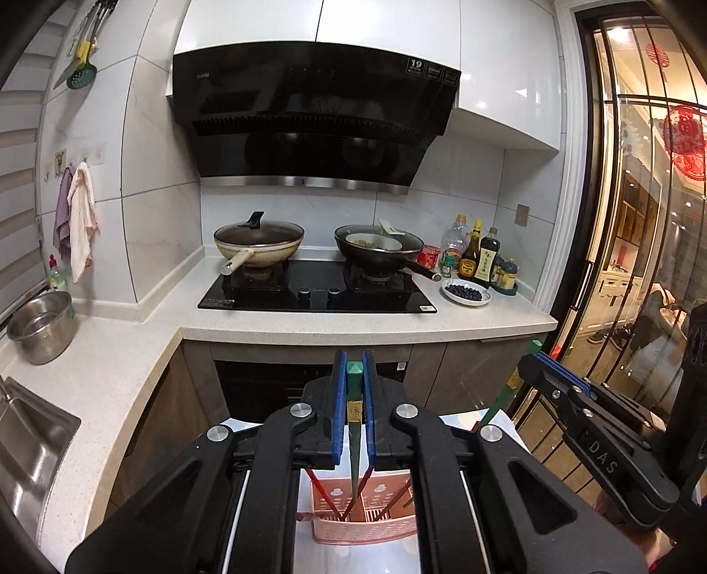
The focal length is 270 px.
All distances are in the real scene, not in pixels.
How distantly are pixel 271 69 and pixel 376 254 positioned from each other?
67.3 cm

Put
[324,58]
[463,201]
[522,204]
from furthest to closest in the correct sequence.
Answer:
[463,201] → [522,204] → [324,58]

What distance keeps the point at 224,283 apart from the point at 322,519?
2.565ft

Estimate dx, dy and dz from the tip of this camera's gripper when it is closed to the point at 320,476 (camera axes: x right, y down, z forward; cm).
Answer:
(-4.1, 19.4, 13.7)

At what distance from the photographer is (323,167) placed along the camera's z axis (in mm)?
993

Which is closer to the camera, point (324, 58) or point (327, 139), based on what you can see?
point (324, 58)

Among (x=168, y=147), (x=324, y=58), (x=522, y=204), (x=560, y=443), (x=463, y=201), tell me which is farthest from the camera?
(x=463, y=201)

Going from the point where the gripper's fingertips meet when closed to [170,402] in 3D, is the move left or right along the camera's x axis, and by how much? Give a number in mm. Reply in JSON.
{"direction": "left", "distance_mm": 487}

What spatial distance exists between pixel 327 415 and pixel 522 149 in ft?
4.594

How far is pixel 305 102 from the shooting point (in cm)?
66.5

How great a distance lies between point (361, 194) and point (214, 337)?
33.05 inches

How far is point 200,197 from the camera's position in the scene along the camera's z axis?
1.029 m

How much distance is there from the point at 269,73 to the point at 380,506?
1.015m

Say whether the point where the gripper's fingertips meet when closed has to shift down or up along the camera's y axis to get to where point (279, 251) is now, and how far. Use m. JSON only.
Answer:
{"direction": "up", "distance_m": 0.146}

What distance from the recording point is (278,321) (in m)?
0.729

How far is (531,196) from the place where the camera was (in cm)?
99.6

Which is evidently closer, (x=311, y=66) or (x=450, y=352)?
(x=311, y=66)

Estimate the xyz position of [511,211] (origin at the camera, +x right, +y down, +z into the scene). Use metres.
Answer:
(0.777, -0.372, 1.151)

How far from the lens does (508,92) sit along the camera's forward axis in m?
0.660

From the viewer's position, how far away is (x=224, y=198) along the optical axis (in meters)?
1.058

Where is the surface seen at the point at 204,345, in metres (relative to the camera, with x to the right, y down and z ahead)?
(-0.424, 0.168, 0.676)

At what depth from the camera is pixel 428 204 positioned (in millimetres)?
1216

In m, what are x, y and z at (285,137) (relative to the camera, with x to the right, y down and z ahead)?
(-0.250, -0.543, 0.860)

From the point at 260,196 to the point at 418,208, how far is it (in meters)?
0.721

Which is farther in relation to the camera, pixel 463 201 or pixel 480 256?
pixel 463 201

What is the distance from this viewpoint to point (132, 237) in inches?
21.76

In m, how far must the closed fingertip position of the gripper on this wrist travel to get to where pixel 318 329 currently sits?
0.602
